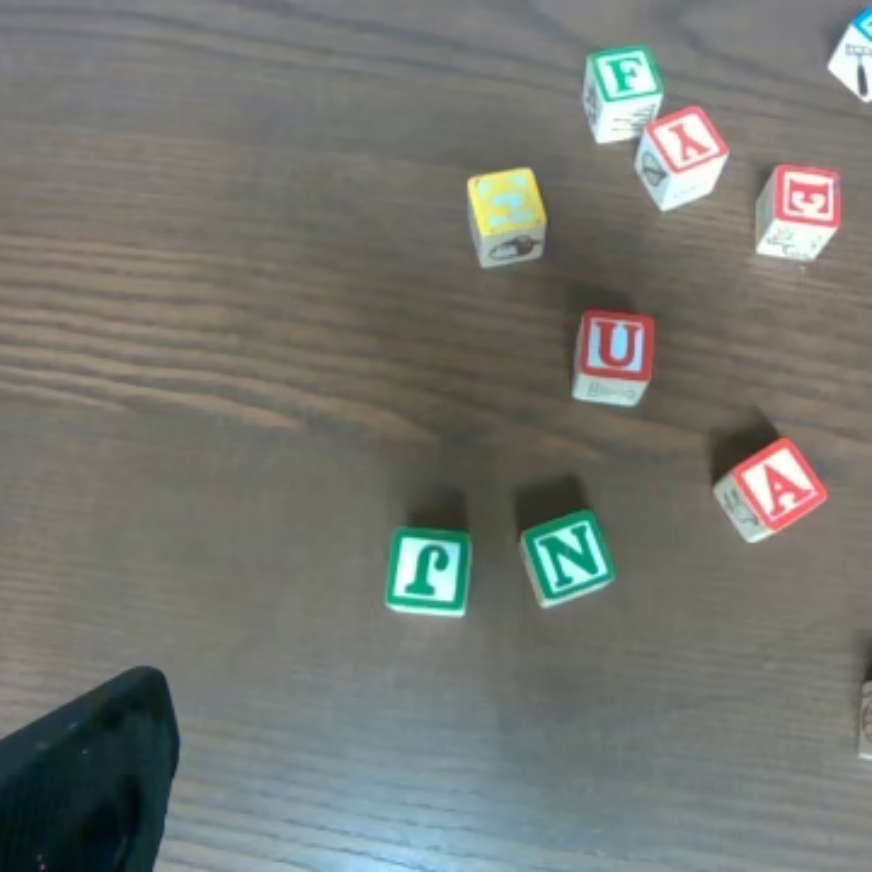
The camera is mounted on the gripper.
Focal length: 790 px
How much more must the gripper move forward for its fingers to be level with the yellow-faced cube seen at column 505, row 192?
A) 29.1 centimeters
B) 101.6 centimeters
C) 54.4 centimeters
A) 29.1 centimeters
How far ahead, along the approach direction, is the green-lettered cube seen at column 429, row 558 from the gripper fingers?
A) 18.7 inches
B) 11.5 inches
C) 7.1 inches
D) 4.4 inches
C) 7.1 inches
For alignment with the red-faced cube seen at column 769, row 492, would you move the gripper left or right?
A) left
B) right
B) right
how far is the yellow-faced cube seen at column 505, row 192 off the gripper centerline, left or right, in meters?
0.010 meters to the left
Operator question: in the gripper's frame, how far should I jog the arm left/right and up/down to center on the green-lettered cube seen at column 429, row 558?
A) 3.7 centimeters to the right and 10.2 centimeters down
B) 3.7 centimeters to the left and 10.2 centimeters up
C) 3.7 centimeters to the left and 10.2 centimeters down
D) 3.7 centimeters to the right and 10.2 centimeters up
C) 3.7 centimeters to the left and 10.2 centimeters down
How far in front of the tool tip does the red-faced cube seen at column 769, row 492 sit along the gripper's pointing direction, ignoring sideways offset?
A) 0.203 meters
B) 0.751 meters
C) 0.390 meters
A) 0.203 meters
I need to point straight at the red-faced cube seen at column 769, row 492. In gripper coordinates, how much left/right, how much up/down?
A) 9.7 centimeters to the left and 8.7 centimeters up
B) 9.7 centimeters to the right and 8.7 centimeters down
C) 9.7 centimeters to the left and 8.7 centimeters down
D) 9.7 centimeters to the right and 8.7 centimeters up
B) 9.7 centimeters to the right and 8.7 centimeters down
